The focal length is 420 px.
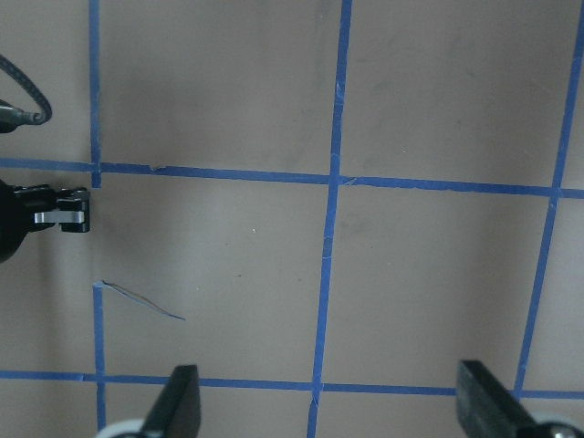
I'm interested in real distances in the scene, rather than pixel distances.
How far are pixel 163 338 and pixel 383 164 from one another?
0.31 metres

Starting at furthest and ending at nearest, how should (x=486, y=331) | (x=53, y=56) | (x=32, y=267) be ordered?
1. (x=486, y=331)
2. (x=32, y=267)
3. (x=53, y=56)

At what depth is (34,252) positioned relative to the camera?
452mm

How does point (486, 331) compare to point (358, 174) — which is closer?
point (358, 174)

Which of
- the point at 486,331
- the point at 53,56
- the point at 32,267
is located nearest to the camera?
the point at 53,56

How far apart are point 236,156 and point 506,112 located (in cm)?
28.2

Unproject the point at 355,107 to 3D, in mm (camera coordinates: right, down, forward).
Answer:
(62, -114, 431)

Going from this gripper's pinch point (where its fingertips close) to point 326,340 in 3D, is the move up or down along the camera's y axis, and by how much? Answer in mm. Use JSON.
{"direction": "down", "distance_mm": 80}

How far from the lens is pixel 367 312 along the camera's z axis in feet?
1.56

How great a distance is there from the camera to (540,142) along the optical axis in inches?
17.44

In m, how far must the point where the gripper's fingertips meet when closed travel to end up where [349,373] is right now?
0.35

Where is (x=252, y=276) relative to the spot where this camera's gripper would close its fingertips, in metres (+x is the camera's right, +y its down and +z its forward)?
(-0.057, 0.006, 0.303)

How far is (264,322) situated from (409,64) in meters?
0.31

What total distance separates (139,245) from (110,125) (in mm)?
127

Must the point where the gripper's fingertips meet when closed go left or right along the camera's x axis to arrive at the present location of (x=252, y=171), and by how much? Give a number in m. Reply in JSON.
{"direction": "left", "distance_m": 0.055}

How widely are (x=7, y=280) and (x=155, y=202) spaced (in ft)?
0.61

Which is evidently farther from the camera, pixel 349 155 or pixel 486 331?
pixel 486 331

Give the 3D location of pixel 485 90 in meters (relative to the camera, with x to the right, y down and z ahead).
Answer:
(0.195, -0.131, 0.431)

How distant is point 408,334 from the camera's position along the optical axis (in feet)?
1.58

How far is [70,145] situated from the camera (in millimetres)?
431

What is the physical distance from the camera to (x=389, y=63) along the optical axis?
0.42 metres

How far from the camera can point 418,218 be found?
0.46 metres

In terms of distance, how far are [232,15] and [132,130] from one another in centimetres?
15.1

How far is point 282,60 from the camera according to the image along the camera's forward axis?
420 millimetres

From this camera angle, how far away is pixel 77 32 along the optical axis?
410 mm

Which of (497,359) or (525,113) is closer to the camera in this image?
(525,113)

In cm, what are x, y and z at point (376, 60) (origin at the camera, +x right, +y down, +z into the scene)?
(8.2, -15.8, 42.3)
